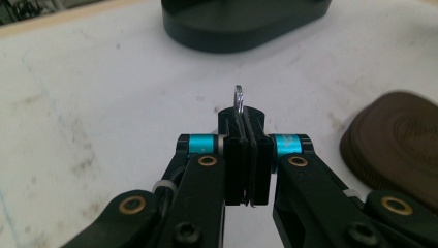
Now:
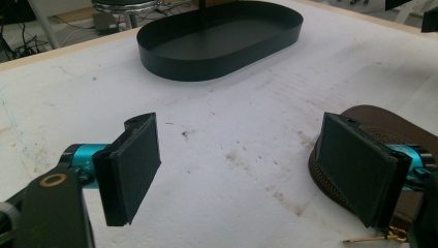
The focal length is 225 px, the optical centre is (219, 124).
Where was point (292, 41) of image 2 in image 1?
[321, 15]
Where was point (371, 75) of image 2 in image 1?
[403, 57]
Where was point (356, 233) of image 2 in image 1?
hidden
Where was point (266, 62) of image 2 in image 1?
[294, 36]
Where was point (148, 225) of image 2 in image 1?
hidden
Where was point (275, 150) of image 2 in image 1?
[306, 131]
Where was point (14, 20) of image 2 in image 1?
out of view
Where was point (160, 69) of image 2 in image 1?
[187, 40]
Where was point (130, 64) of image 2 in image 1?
[153, 32]
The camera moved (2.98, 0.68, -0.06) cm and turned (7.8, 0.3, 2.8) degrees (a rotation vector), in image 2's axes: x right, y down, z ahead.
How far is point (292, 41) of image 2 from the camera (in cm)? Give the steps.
Match in image 1: (321, 15)
Lens distortion: small
Corrected for the turn = (321, 15) rotated by (-7.8, -0.3, -2.8) degrees = (310, 46)
Disparity in x = 310 − 292 = 18 px
Pixels from centre = 310 − 219 = 91 px
Depth = (focal length × move right − pixels from centre × move ahead) / disparity = (225 × 2.98 − 91 × (-0.06)) / 18 = (670.5 − (-5.46)) / 18 = 675.96 / 18 = 37.6 cm
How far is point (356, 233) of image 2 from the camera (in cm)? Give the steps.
Match in image 1: hidden, so can't triangulate
Estimated depth ≈ 15.5 cm
